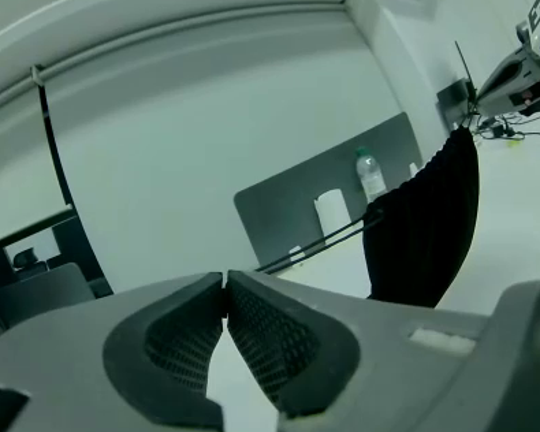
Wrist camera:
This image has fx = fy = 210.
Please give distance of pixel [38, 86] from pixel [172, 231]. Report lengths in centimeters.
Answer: About 83.3 cm.
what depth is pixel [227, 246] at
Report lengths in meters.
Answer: The camera is 0.766 m from pixel [227, 246].
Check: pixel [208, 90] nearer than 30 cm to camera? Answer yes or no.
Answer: no
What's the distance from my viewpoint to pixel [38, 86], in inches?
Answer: Approximately 15.5 in.
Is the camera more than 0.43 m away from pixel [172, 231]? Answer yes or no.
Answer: yes
